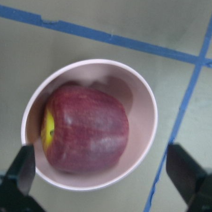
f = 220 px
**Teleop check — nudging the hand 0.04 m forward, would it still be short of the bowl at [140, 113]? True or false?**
True

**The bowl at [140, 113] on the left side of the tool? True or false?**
False

